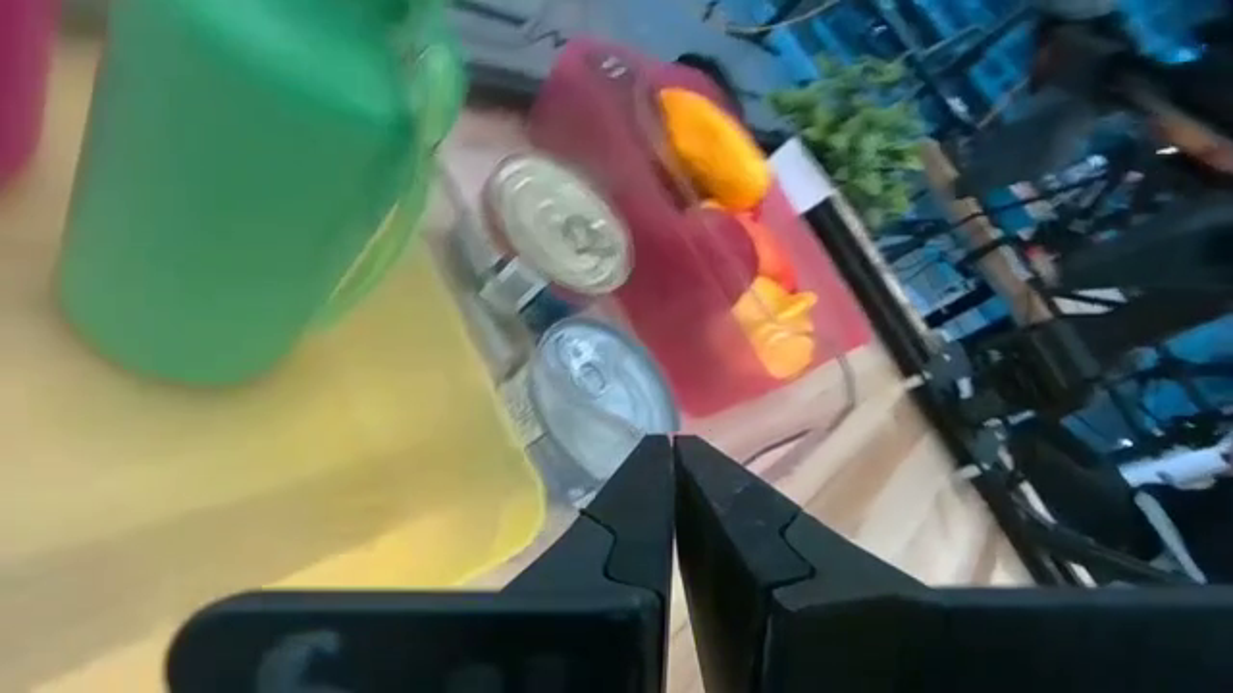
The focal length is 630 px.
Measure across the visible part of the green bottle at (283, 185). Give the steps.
Physical size ≈ 8.5 cm
Edges: (82, 145), (421, 213)
Apparent size = √((421 - 82)² + (213 - 145)²) = 346 px
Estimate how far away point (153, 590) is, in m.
0.17
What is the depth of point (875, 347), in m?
0.67
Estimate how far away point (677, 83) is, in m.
0.49
